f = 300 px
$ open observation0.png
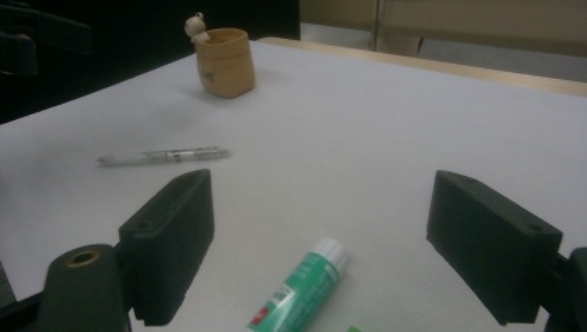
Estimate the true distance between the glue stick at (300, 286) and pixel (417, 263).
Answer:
8.4 cm
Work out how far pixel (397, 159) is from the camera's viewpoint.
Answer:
28.4 cm
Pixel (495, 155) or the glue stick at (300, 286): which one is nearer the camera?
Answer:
The glue stick at (300, 286)
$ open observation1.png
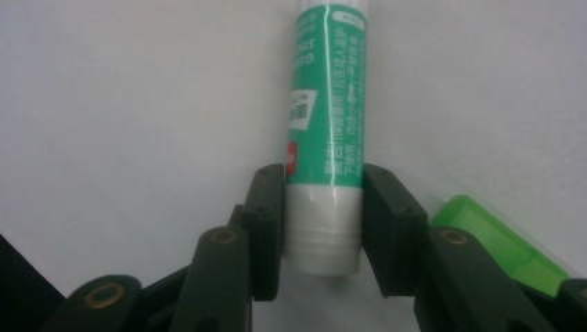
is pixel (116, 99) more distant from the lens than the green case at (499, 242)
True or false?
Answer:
True
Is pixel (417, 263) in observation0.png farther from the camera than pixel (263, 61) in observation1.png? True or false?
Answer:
True
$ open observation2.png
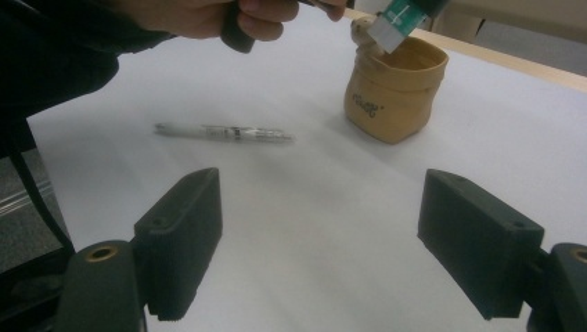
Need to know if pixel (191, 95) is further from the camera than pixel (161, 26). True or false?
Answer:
True
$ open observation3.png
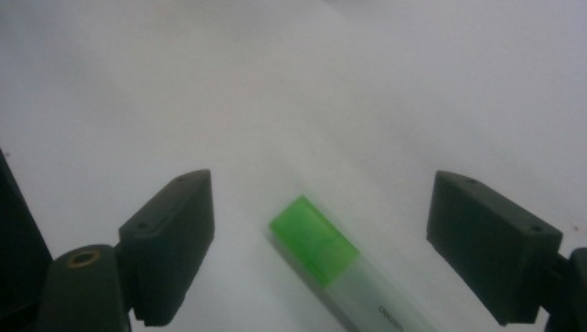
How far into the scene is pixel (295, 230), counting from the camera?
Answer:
14.4 cm
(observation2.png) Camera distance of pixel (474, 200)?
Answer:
7.8 cm
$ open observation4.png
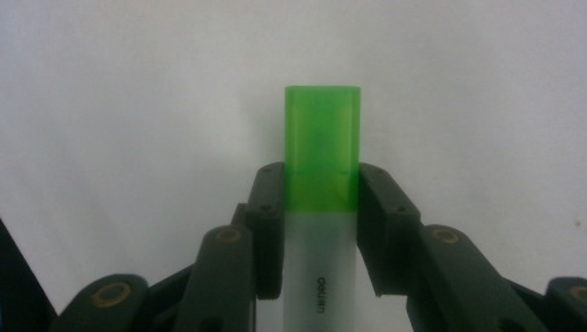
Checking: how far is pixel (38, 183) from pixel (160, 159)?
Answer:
5.0 cm
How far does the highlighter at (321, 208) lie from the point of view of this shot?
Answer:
8.0 cm
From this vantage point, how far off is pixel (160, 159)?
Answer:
12.8 cm
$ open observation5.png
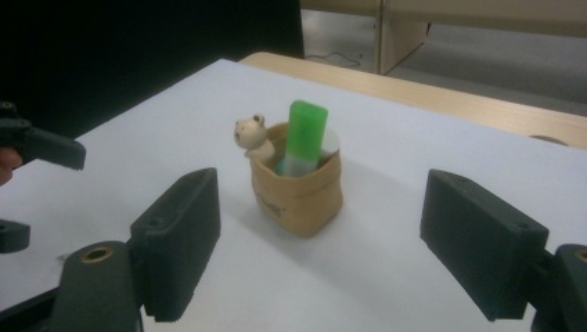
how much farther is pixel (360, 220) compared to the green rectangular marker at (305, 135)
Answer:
7.9 cm
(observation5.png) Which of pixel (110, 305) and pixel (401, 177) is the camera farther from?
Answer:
Pixel (401, 177)
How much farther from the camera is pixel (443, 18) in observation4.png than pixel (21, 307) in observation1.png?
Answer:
3.2 cm
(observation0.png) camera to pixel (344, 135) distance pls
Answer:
32.5 cm
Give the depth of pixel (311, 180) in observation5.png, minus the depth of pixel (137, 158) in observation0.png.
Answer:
-9.4 cm
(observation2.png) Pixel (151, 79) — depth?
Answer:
39.5 cm
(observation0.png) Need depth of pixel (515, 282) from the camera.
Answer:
6.7 cm
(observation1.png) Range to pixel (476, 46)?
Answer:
11.8 cm
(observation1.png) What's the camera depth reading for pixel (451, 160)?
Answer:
11.3 cm
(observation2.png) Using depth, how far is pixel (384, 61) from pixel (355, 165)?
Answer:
9.7 cm
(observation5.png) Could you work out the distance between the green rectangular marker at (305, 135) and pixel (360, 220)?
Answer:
11.9 cm
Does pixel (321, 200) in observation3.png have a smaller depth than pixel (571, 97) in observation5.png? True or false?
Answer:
True
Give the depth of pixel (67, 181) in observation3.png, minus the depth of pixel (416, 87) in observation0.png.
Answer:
-22.5 cm
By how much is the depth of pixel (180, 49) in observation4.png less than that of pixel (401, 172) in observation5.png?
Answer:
18.6 cm
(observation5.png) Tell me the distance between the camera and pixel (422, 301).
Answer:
21.7 cm
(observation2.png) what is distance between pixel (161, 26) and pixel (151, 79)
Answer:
20.3 cm
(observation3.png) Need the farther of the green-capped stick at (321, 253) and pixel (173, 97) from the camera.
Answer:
Pixel (173, 97)
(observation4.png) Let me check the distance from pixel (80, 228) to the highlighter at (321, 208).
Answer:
10.8 cm
